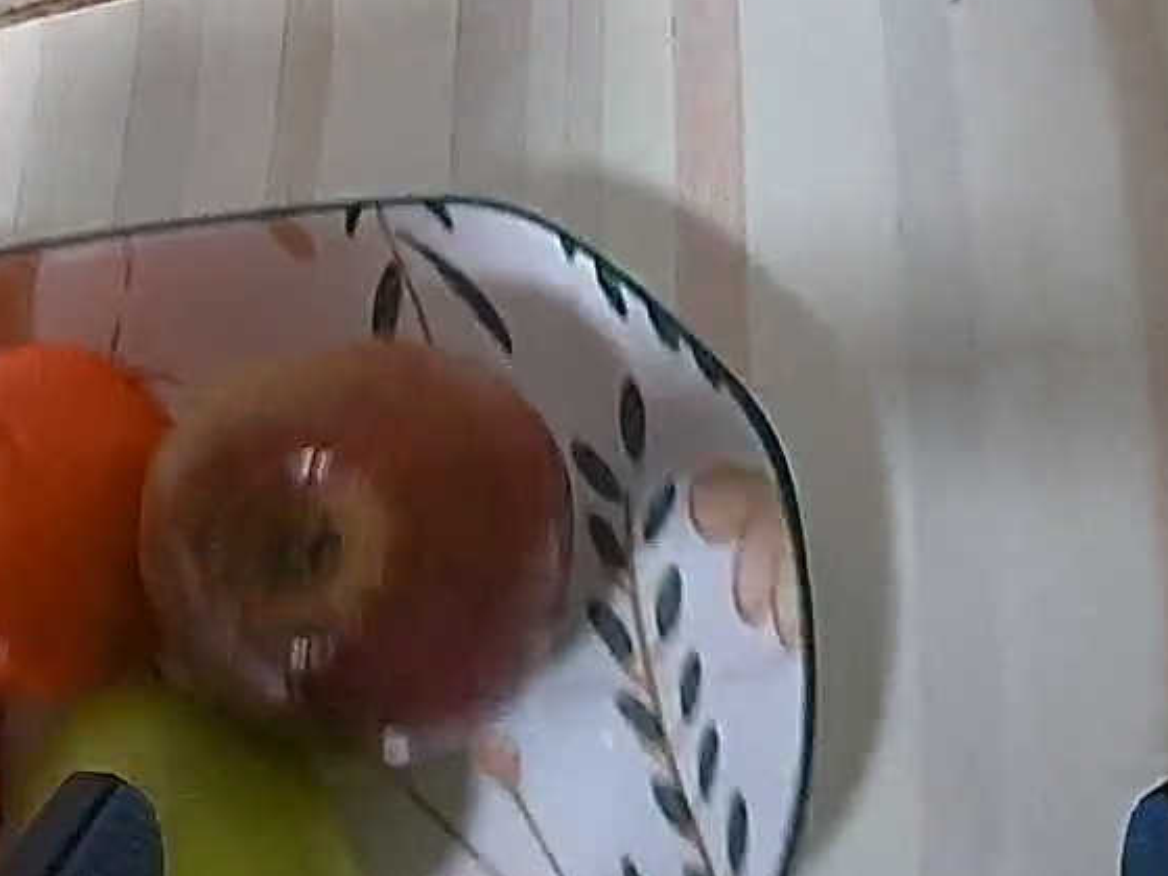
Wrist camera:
1. To centre the dark red apple in the photo, should the dark red apple be slid left or right, as seen from the camera?
right
2. The dark red apple would linger in the frame longest under a pan in which direction, right or left?
left
